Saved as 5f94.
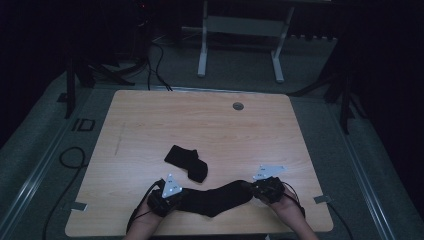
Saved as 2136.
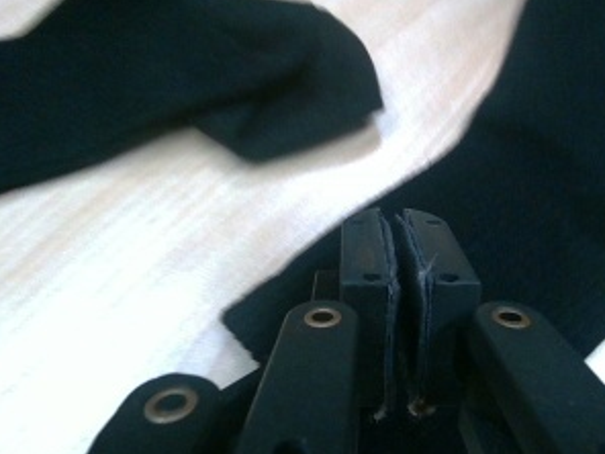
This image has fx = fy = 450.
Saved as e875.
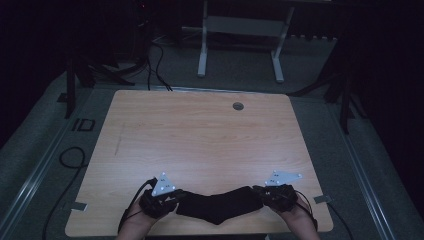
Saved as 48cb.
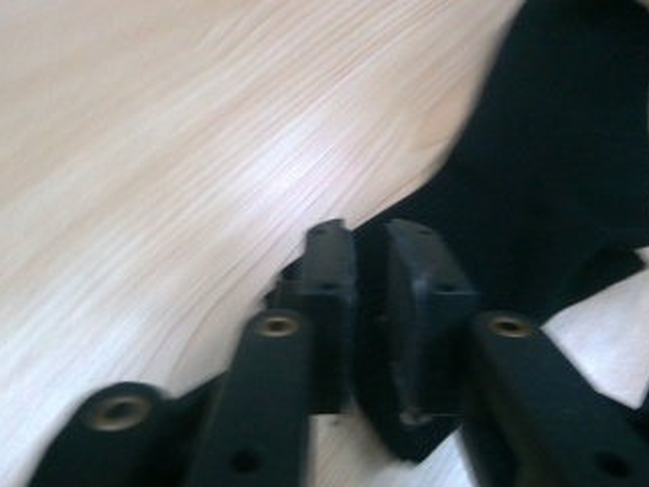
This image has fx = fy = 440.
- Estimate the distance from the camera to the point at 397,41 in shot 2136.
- Roughly 0.18 m.
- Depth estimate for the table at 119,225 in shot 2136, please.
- Roughly 0.15 m.
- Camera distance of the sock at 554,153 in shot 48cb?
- Roughly 0.21 m.
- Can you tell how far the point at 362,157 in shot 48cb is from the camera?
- Roughly 0.20 m.
